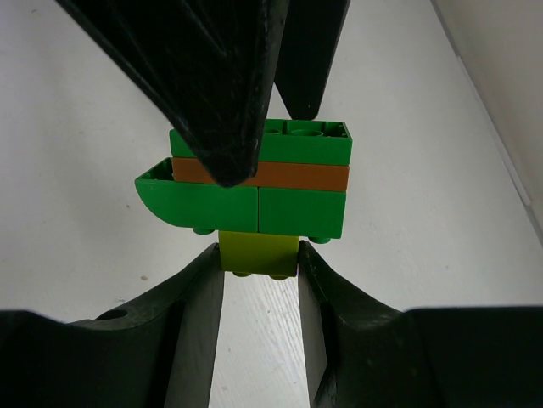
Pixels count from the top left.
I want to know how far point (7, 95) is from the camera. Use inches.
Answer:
12.2 inches
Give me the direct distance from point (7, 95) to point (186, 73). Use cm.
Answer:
32.7 centimetres
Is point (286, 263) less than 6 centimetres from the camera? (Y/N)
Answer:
N
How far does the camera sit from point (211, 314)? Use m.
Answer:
0.114 metres
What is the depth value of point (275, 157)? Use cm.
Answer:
11.8 centimetres
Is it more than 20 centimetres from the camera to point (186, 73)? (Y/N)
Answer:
N
